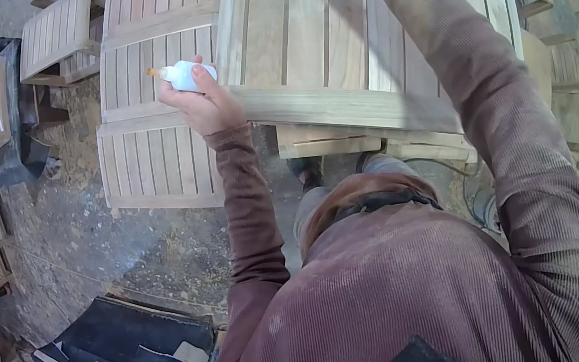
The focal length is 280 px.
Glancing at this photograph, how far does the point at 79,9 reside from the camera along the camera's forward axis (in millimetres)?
711

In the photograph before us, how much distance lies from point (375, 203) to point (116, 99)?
2.824 feet

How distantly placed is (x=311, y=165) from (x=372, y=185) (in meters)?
0.785

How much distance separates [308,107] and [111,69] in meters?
0.815

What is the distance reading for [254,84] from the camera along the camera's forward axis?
0.329 m

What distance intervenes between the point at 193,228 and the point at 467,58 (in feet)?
4.506

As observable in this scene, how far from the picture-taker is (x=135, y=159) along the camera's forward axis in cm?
82.1

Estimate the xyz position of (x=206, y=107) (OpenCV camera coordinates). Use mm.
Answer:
(-92, -81, 293)

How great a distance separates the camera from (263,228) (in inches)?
14.21

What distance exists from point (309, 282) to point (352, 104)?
21.5 cm

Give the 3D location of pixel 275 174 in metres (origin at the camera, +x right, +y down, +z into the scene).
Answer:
(-0.063, -0.029, 1.263)

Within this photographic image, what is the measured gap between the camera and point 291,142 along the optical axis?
0.805 m

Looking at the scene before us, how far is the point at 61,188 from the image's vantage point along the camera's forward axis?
4.335 ft

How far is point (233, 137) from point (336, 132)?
52.5cm

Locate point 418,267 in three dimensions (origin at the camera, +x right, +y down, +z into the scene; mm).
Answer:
(92, 63, 179)

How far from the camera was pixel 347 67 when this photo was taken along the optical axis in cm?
32.2

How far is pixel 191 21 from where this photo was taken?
72.6 cm

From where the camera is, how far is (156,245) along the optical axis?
4.571ft
